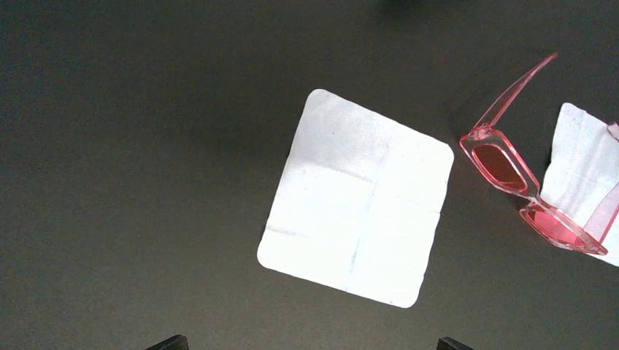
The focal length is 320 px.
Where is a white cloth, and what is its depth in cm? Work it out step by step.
Location: (353, 220)
Opposite edges: (333, 287), (387, 118)
Size in the image = sqrt((387 - 333)**2 + (287 - 118)**2) = 177 px
Real size ~ 13.8 cm
Distance from the camera = focal length * real size / size in the image = 320 * 13.8 / 177 = 24.9 cm
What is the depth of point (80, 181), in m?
0.197
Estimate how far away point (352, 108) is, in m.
0.248
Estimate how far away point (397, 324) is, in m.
0.247
